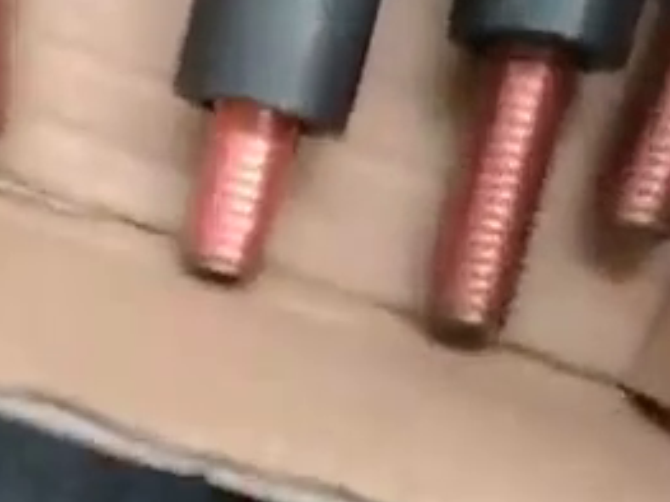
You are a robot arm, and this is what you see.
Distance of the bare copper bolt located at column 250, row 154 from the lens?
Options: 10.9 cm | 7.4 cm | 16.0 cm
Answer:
10.9 cm
